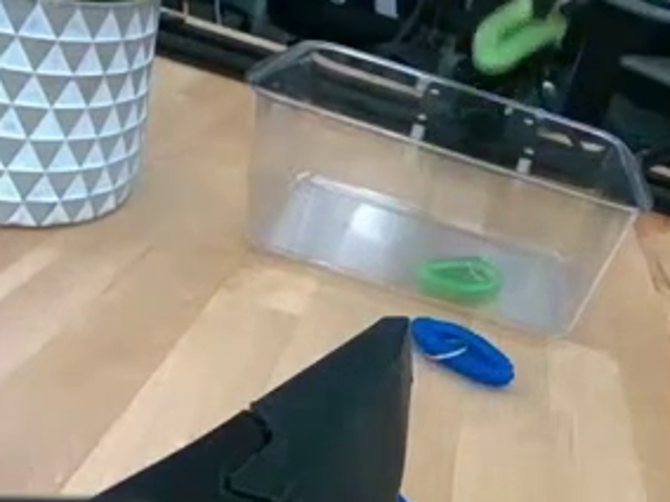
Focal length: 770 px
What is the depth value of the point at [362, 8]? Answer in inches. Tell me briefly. About 114.3 in from the camera.
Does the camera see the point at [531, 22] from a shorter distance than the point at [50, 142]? Yep.
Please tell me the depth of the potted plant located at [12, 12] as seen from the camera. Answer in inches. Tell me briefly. Around 15.2 in.
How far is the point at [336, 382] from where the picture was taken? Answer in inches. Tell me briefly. 3.2 in, roughly.
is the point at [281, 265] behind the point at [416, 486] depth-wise Yep.
